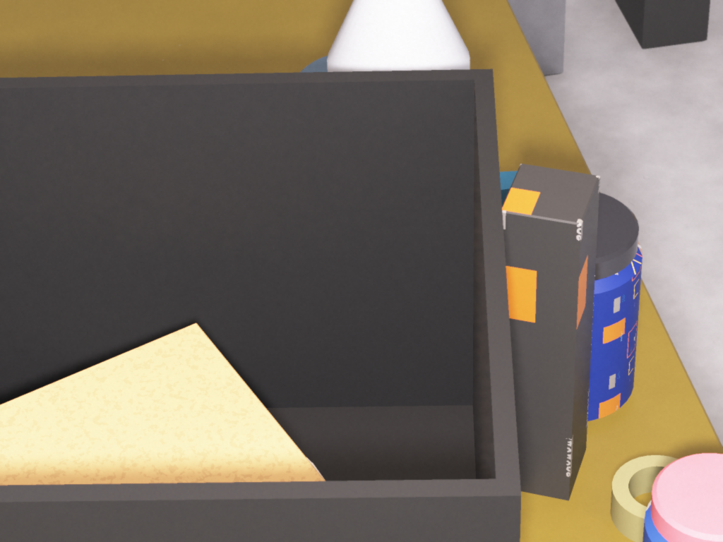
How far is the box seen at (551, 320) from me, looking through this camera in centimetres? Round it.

Roughly 104 cm

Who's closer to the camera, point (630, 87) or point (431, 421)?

Point (431, 421)

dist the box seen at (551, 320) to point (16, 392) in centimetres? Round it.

Roughly 32 cm

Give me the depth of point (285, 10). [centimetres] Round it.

Roughly 151 cm

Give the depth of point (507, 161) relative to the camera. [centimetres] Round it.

Roughly 136 cm

